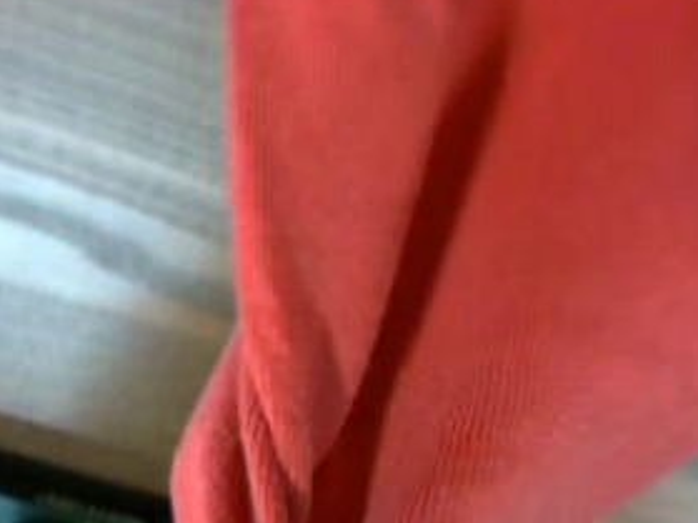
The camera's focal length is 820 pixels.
1. Find the real distance, not the image one, between point [96, 289] and point [396, 96]. I need it in meters. Return JSON.
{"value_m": 0.130}
2. Estimate depth: point [669, 183]. I need it in meters. Return JSON.
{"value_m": 0.238}
3. Is point [396, 96] less than 0.5 meters away from where the picture was taken? Return JSON.
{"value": true}
4. Say the depth of point [96, 88]. I need it in meters. Return JSON.
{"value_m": 0.254}
5. Need depth of point [529, 3] from the camera. I need it in meters. Return JSON.
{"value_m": 0.227}
6. How far is point [669, 183] away from point [529, 3]? I need it in meters. Return JSON.
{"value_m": 0.064}
